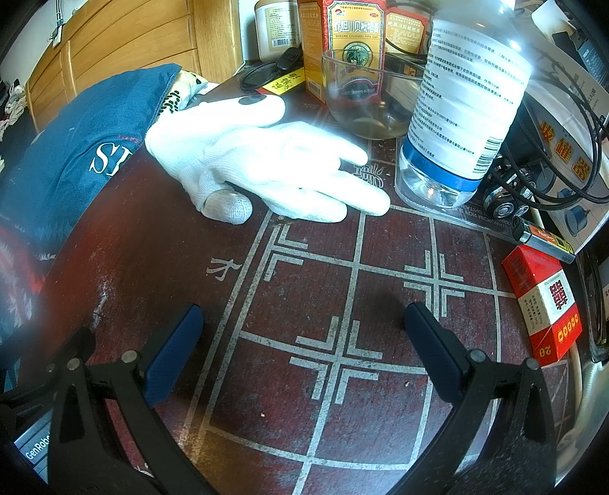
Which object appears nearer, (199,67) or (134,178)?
(134,178)

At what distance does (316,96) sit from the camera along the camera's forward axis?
0.545 ft

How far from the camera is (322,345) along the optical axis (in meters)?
0.066

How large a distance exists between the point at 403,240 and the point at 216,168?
7.8 cm

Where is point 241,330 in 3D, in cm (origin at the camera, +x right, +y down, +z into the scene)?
(-1.9, 2.8, 6.9)

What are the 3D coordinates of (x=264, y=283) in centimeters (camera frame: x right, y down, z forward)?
(-1.2, 1.4, 7.8)

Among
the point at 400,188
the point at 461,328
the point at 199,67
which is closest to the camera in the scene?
the point at 461,328

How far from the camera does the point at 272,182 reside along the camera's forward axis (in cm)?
8.2

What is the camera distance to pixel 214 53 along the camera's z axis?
23.3cm

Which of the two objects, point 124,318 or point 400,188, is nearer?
point 124,318

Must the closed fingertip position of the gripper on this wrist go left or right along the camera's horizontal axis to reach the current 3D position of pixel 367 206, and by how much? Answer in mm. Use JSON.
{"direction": "right", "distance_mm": 26}

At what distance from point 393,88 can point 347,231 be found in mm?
81

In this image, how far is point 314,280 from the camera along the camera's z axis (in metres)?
0.079

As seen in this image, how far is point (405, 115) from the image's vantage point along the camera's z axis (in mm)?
109

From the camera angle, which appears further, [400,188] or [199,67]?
[199,67]

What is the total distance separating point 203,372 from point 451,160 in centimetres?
11.7

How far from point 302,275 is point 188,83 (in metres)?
0.266

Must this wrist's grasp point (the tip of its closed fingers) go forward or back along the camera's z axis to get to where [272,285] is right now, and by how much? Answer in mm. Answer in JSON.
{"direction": "back", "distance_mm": 52}

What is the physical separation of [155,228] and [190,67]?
320 millimetres

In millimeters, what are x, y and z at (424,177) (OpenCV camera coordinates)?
(54, -28, 89)

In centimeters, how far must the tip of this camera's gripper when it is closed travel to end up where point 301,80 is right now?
18.7

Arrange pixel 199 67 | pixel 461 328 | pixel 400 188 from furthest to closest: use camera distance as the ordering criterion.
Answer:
1. pixel 199 67
2. pixel 400 188
3. pixel 461 328

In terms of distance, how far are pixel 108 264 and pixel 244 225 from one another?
7.1 cm

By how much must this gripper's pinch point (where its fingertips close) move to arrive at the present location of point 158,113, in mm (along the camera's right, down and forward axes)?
(-134, -158, 36)

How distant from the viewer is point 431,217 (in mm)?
94

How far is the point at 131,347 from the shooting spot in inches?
2.46

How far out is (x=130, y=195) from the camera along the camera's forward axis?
0.361ft
